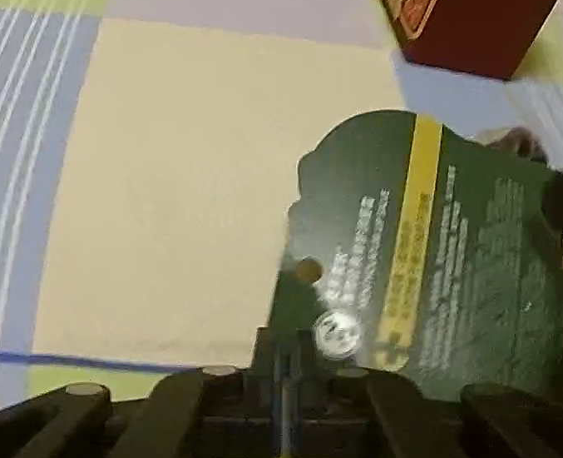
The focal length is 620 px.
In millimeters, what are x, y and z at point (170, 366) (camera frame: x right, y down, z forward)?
(-33, 41, 179)

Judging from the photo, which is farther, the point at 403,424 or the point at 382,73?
the point at 382,73

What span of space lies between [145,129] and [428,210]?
12.0 cm

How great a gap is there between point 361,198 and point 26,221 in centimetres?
11.1

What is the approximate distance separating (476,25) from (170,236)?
19.3 centimetres

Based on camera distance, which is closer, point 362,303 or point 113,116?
point 362,303

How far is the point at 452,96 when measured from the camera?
302 mm

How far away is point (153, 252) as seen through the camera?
20.2 centimetres

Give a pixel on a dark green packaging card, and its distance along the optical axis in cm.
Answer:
(437, 261), 16.4 cm

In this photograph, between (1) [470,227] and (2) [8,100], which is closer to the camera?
(1) [470,227]

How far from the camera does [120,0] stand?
285 millimetres

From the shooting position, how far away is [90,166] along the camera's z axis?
21.7cm

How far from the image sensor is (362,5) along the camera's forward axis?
33.6 centimetres

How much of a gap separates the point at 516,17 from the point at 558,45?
0.354 ft

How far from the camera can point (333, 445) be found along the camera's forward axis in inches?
4.04

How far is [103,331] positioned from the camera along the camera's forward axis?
180 mm

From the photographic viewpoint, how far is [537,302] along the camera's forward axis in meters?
0.164

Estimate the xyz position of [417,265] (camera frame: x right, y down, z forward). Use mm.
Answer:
(36, 10, 163)
